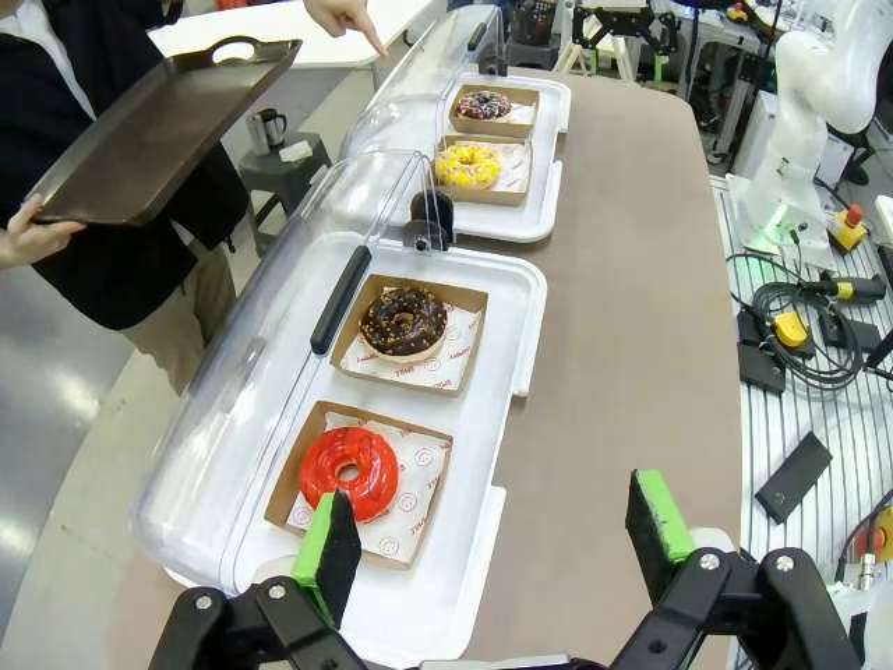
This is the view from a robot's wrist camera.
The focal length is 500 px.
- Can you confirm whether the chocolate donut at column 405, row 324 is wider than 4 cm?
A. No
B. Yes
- B.
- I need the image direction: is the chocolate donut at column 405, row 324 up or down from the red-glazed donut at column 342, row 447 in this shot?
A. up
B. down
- A.
